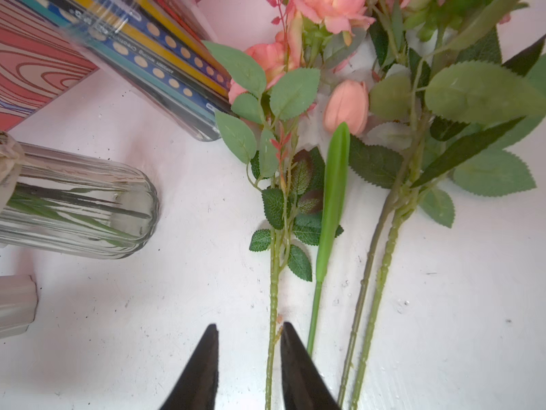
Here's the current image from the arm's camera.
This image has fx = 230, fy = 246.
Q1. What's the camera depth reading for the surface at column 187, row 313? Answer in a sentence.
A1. The depth is 23.2 cm.

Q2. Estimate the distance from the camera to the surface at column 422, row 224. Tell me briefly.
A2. Roughly 18.7 cm.

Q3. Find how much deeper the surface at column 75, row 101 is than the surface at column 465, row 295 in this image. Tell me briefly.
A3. Close to 19.4 cm.

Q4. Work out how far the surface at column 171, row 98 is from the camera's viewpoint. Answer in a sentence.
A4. The camera is 19.2 cm from the surface at column 171, row 98.

